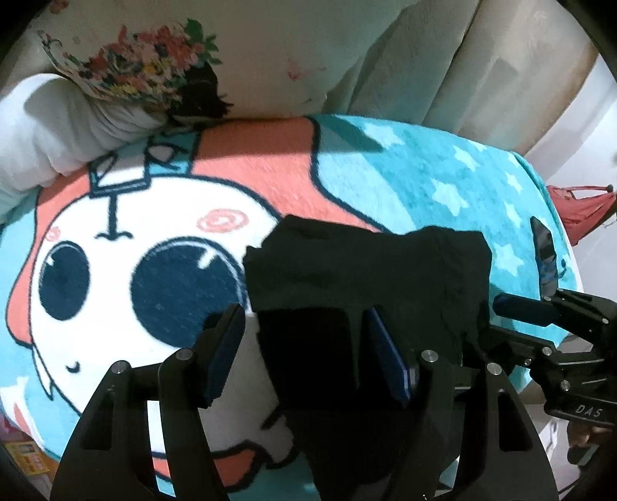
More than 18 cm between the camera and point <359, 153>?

yep

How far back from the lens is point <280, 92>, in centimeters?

19.9 cm or so.

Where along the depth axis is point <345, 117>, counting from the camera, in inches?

That's 11.1 in.

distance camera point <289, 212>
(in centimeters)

20.9 cm from the camera.

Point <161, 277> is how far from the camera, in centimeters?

Approximately 17.2 cm.

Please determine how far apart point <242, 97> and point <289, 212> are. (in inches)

Best guess: 5.0 in.

